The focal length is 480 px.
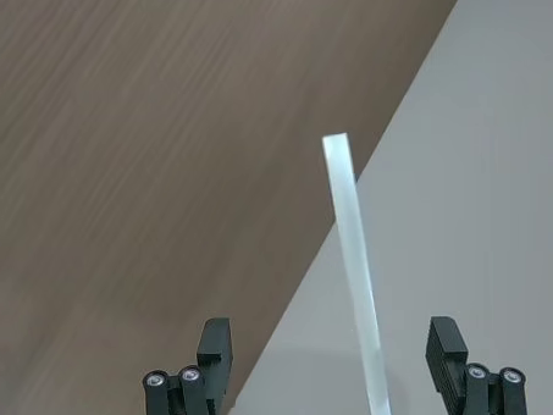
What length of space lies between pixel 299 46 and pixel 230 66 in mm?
92

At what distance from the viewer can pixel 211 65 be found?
1.283 ft

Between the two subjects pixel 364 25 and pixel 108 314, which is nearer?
pixel 108 314

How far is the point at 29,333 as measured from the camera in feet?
1.184

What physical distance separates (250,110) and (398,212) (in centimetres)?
30.1

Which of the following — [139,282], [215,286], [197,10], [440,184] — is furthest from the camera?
[440,184]

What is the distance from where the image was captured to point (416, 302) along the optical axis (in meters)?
0.612

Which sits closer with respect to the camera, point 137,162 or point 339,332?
point 137,162

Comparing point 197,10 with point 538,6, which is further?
point 538,6

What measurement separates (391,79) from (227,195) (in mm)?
307

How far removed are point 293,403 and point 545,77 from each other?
1.808ft

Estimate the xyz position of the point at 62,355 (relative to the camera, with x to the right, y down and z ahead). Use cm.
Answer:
(-17.4, 12.1, 39.8)

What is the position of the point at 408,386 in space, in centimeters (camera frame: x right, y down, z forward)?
(16.7, 22.7, 58.6)

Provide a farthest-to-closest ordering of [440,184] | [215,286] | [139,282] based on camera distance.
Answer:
[440,184]
[215,286]
[139,282]

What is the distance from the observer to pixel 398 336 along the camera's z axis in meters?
0.611

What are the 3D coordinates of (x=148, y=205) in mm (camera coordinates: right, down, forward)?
(-103, -1, 401)

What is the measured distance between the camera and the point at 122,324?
1.436ft

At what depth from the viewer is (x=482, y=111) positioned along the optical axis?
0.643m

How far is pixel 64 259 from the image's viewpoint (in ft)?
1.168

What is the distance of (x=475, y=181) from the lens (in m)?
0.620

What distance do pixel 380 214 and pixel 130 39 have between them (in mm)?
439

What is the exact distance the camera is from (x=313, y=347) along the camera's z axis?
656mm

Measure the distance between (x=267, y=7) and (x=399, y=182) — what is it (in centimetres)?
34.4
